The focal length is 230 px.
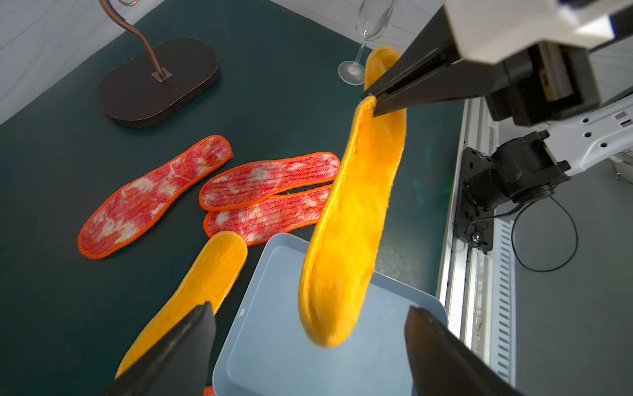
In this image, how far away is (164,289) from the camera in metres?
0.309

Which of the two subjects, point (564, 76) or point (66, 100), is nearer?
point (564, 76)

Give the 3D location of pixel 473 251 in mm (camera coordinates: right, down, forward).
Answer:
(277, 88, 420)

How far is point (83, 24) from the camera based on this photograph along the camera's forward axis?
39.1 centimetres

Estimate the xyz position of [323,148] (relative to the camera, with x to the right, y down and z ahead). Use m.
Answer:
(0.012, -0.089, 0.436)

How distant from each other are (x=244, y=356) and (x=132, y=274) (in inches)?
7.10

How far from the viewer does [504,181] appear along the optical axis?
0.375m

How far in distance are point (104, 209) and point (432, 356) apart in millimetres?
415

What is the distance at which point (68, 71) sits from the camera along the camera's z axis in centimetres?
39.4

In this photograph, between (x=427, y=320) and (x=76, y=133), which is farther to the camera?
(x=76, y=133)

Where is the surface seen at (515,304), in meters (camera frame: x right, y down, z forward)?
(0.330, 0.165, 0.400)

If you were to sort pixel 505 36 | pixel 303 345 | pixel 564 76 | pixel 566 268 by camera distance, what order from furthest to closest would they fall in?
pixel 566 268 → pixel 303 345 → pixel 564 76 → pixel 505 36

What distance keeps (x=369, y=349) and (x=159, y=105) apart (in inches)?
19.11

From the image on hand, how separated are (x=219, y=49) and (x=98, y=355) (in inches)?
20.12

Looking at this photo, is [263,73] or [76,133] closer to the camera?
[76,133]

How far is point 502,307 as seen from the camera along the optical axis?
1.290 feet

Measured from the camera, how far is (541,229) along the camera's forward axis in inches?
18.40

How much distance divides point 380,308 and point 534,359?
0.256m

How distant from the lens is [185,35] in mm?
470

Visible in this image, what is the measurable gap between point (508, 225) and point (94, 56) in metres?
0.835

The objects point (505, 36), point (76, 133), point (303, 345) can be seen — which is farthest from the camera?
point (76, 133)

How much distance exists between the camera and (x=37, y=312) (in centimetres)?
27.3

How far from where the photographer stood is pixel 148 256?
318 millimetres
